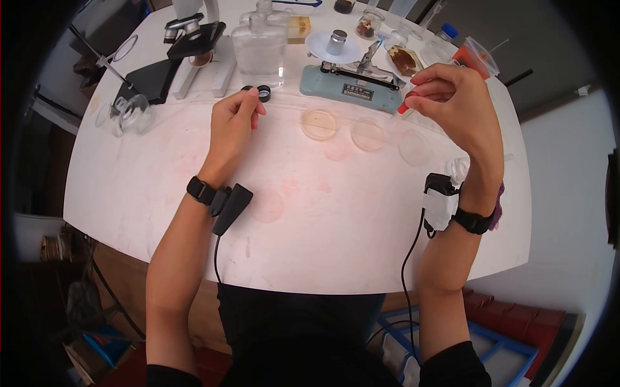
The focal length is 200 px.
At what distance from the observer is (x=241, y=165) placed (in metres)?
0.283

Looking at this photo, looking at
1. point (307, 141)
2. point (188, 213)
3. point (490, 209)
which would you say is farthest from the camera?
point (307, 141)

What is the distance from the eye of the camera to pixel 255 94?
22.9 centimetres

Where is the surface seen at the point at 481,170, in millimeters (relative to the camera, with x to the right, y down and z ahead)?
(156, -27, 142)

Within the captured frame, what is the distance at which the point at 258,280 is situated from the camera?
0.888ft

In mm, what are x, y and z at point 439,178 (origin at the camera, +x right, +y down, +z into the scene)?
(140, -24, 200)

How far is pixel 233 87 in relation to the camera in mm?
287

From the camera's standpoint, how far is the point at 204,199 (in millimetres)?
218

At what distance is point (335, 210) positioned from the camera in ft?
0.988

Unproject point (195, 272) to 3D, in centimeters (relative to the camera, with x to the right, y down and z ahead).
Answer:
(-17.0, 10.3, 22.3)

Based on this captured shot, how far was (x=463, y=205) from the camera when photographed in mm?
183

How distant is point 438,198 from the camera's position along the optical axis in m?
0.195

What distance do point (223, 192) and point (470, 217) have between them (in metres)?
0.292

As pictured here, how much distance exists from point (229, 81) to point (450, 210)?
39.5 centimetres

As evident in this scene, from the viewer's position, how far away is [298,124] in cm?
30.3

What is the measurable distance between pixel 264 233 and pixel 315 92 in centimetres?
24.5

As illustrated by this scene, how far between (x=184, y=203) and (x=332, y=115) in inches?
10.40

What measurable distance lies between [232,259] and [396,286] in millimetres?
279

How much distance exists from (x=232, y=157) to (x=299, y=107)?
150 millimetres

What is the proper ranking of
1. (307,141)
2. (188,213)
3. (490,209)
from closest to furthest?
(490,209) < (188,213) < (307,141)

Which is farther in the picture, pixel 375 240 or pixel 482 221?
pixel 375 240

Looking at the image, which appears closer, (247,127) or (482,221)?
(482,221)
